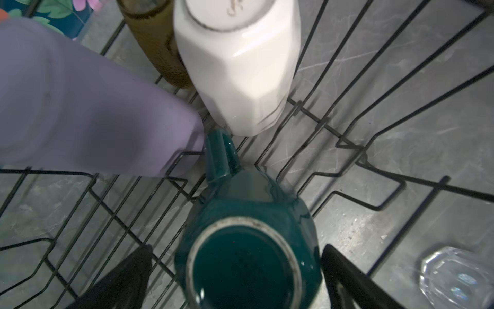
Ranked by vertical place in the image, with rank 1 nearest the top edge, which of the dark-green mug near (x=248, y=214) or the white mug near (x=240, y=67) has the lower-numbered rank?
The white mug.
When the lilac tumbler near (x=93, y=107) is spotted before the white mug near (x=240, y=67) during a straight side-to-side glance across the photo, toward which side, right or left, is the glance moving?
Right.
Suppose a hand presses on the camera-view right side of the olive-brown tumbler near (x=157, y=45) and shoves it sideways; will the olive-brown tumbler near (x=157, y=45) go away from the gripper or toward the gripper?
Away from the gripper.
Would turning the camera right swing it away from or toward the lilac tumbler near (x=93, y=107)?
Away from.
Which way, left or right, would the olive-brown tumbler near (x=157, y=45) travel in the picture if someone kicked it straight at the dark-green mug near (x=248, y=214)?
Right.
